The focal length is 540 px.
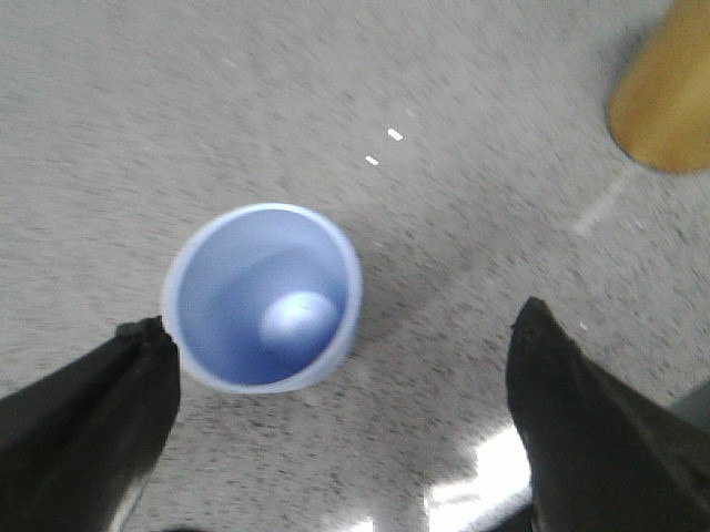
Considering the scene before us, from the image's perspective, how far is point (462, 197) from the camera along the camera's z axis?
0.332m

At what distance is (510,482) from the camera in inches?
11.09

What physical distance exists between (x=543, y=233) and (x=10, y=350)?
0.322 metres

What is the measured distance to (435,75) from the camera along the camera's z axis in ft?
1.187

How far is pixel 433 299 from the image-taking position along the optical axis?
12.36 inches

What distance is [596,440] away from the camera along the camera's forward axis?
8.0cm

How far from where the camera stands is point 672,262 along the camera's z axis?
0.309m

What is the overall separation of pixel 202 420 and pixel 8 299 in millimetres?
145

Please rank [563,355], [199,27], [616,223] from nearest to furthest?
[563,355] → [616,223] → [199,27]

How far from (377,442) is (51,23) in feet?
1.223

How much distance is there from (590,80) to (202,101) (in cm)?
25.5

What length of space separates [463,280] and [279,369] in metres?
0.116

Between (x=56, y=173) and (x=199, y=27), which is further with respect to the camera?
(x=199, y=27)

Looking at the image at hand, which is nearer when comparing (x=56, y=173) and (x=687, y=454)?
(x=687, y=454)

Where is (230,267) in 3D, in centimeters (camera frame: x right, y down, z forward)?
(-5.9, 1.2, 25.3)

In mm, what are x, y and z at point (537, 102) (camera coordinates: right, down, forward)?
(116, -89, 349)

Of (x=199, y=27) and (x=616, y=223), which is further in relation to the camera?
(x=199, y=27)

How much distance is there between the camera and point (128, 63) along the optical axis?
385mm

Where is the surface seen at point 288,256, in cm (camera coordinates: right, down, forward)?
(-3.4, 0.8, 27.4)

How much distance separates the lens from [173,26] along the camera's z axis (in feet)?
1.288

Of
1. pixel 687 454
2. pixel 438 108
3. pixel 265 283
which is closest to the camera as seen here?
pixel 687 454

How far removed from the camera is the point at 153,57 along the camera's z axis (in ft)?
1.262

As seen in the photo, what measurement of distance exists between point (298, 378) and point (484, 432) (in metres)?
0.126
